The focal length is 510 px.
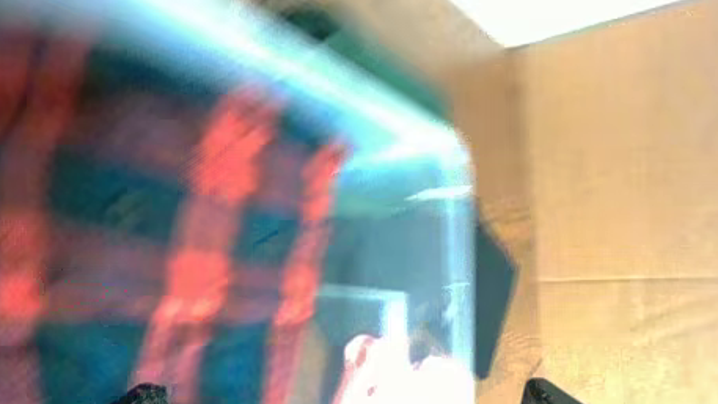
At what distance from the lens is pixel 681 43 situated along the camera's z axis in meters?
0.80

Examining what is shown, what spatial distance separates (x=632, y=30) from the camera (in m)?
0.83

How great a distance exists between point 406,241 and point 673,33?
0.64 metres

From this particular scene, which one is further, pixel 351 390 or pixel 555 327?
pixel 555 327

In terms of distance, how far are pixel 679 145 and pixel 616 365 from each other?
0.35 m

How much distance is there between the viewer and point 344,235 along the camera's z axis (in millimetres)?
402

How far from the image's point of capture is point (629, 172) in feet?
2.71

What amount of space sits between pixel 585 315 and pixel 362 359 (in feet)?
1.92

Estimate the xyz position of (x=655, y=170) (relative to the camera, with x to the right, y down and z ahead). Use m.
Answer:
(0.454, -0.047, 0.807)

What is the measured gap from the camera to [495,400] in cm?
70.3

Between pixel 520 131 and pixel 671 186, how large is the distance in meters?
0.24

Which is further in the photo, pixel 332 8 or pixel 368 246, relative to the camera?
pixel 332 8

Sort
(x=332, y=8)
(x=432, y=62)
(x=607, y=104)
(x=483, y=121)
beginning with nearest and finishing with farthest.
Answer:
1. (x=332, y=8)
2. (x=432, y=62)
3. (x=483, y=121)
4. (x=607, y=104)

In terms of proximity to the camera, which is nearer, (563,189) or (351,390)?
(351,390)

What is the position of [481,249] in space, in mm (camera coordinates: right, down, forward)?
(147, 57, 622)

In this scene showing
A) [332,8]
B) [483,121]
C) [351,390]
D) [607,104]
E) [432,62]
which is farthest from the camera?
[607,104]

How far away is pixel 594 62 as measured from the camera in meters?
0.86

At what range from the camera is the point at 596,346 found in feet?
2.77

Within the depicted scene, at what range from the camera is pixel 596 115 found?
854 millimetres

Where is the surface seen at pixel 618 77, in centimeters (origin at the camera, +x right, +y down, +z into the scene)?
(40.9, -19.6, 83.8)

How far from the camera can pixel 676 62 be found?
79.9 centimetres

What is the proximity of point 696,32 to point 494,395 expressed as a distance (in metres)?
0.61

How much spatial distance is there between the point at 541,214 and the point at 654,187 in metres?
0.17
